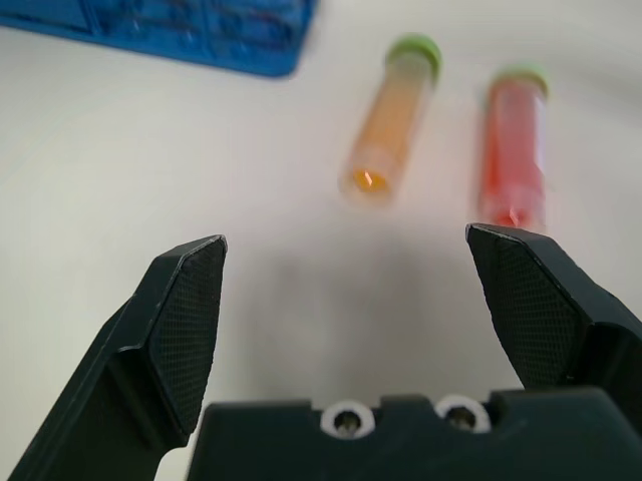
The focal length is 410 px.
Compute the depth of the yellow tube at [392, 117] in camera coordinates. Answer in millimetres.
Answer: 206 millimetres
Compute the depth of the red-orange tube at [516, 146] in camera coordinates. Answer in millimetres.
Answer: 199 millimetres
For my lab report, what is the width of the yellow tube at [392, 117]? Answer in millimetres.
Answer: 29 millimetres
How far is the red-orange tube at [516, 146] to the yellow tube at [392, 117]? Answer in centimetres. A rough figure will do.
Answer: 6 centimetres
